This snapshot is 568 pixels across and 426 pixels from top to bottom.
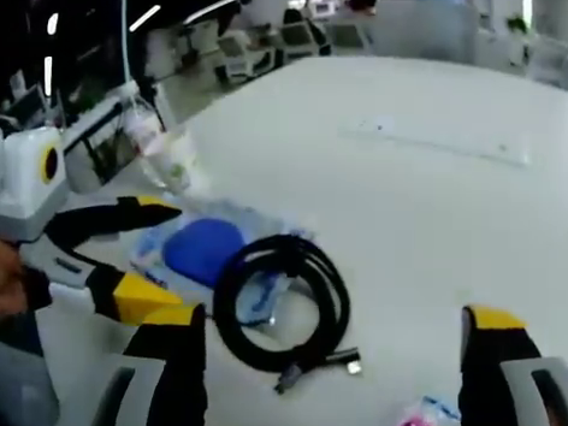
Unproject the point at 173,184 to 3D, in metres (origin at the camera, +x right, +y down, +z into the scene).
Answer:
(-0.156, -0.037, 0.335)

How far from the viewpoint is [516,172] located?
0.220 metres

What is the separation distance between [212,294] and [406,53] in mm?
1046

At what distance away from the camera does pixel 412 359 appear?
0.139 meters

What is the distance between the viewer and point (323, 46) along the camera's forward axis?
234.3 cm

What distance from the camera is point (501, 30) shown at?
1.536 meters

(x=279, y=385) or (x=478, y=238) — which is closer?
(x=279, y=385)

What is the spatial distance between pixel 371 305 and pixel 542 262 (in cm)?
17.0

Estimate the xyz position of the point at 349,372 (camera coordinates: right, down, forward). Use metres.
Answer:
(0.040, 0.111, 0.147)

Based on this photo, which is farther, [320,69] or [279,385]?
[320,69]

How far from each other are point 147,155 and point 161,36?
561.4 cm

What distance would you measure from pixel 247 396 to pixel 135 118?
0.365 meters

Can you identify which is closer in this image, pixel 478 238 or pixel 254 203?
pixel 478 238

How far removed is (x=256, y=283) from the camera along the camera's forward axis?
0.208 metres

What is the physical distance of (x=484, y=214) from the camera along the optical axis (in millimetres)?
199

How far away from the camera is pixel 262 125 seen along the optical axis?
464mm

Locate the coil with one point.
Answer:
[282,303]

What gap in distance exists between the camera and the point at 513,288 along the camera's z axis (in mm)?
140
